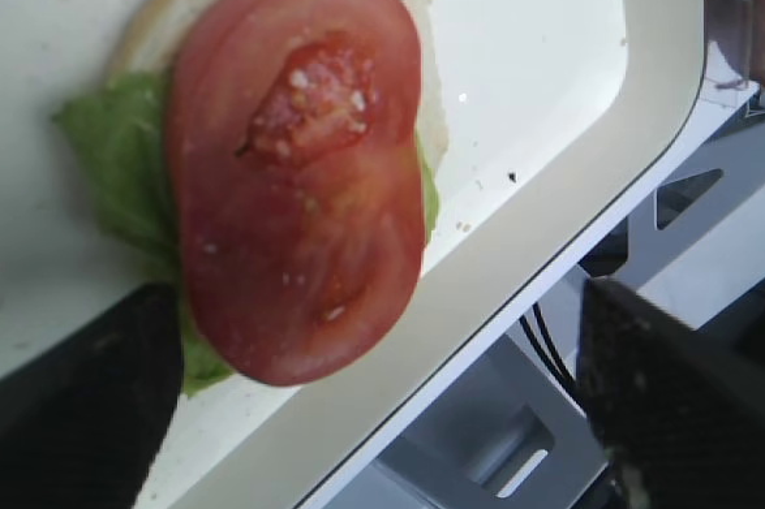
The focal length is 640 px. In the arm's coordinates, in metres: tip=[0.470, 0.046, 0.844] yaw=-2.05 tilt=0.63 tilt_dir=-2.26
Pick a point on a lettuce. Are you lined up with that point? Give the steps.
Lettuce: at (110, 125)
Going straight down, the gripper lands at: (322, 272)
Error right in the image ≈ -0.032 m
Error up in the image ≈ 0.035 m
Image right, in the arm's axes = (cos(yaw), sin(yaw)) = (cos(-2.05), sin(-2.05)) = (-0.461, -0.887)
Image up, in the arm's axes = (-sin(yaw), cos(yaw)) = (0.887, -0.461)
Move = error right × image right + error up × image up = -0.032 × (-0.461, -0.887) + 0.035 × (0.887, -0.461) = (0.046, 0.012) m
Goal = tip + move = (0.470, 0.046) + (0.046, 0.012) = (0.516, 0.058) m
Distance to move = √(0.046² + 0.012²) = 0.048 m
Lined up (within 0.02 m)? 0.048 ≥ 0.02, so no
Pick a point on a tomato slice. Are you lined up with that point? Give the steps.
Tomato slice: at (292, 158)
Going straight down, the gripper lands at: (322, 272)
Error right in the image ≈ -0.002 m
Error up in the image ≈ 0.025 m
Image right, in the arm's axes = (cos(yaw), sin(yaw)) = (cos(-2.05), sin(-2.05)) = (-0.461, -0.887)
Image up, in the arm's axes = (-sin(yaw), cos(yaw)) = (0.887, -0.461)
Move = error right × image right + error up × image up = -0.002 × (-0.461, -0.887) + 0.025 × (0.887, -0.461) = (0.023, -0.010) m
Goal = tip + move = (0.470, 0.046) + (0.023, -0.010) = (0.493, 0.036) m
Distance to move = √(0.023² + (-0.010)²) = 0.025 m
Lined up (within 0.02 m)? 0.025 ≥ 0.02, so no
